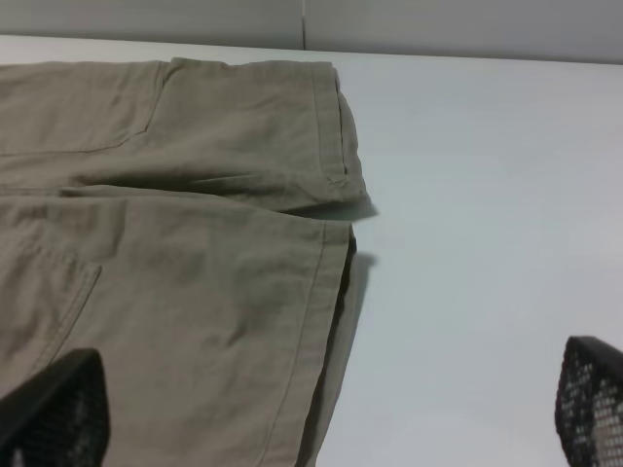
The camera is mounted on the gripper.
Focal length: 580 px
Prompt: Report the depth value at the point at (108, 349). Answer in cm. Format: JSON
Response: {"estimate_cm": 41.4}

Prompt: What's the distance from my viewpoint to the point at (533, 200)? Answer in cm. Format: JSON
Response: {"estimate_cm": 51.3}

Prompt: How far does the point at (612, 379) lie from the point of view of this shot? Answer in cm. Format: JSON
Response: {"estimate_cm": 10.1}

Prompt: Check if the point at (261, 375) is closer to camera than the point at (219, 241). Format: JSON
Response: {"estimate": true}

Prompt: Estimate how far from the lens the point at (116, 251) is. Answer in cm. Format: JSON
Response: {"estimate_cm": 45.9}

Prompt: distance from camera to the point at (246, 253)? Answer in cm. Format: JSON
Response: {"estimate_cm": 45.7}

